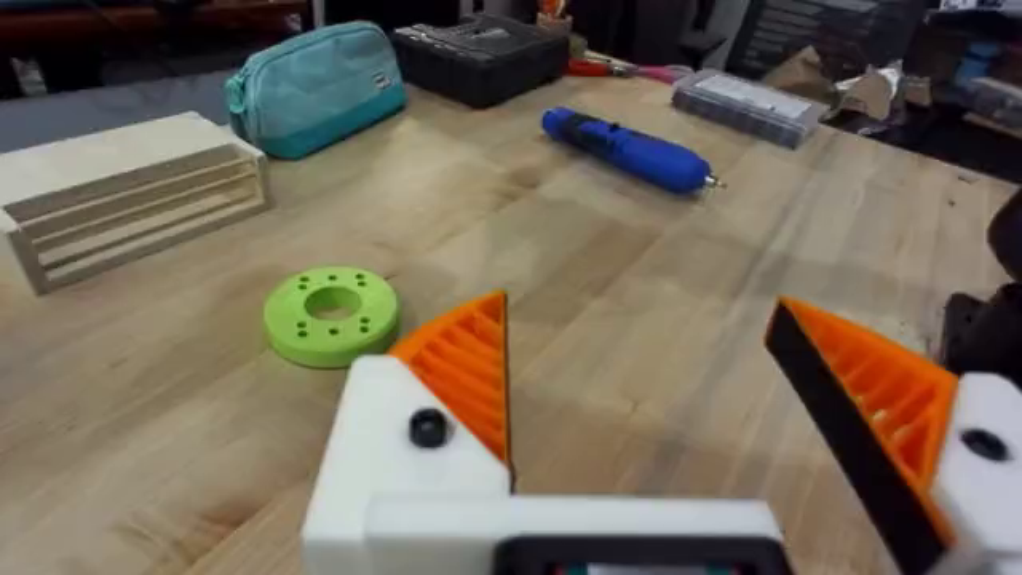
(1) Give me the depth of the screwdriver. Report lengths in inches. Tell me briefly.
Solution: The screwdriver sits about 25.0 inches away.
(2) Give your best guess for how wide the screwdriver is. Report lengths in inches. Tell me briefly.
Solution: Probably around 1.8 inches.
(3) Can you estimate how long the screwdriver is (inches)? Tell me briefly.
Solution: 8.5 inches or so.
